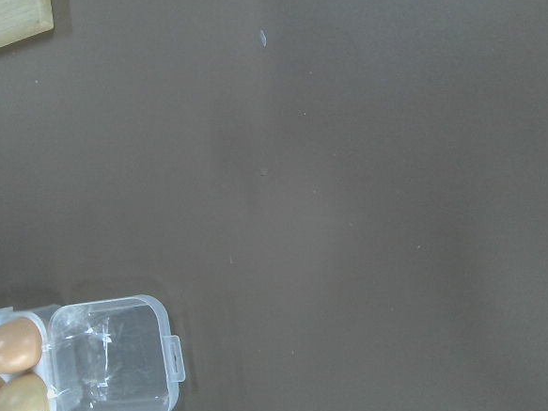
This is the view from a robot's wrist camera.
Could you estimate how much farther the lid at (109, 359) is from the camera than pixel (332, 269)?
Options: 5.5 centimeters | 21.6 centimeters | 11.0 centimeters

5.5 centimeters

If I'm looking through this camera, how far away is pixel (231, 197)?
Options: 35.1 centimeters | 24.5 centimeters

35.1 centimeters

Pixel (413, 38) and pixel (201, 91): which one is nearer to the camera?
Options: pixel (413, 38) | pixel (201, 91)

pixel (413, 38)

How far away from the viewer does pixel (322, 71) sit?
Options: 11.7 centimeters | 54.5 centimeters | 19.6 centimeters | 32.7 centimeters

32.7 centimeters

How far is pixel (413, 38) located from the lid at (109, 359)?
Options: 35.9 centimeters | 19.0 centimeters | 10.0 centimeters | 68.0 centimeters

35.9 centimeters

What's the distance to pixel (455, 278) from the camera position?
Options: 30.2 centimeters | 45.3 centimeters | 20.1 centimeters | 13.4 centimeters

30.2 centimeters

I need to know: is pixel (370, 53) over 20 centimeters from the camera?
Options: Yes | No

Yes

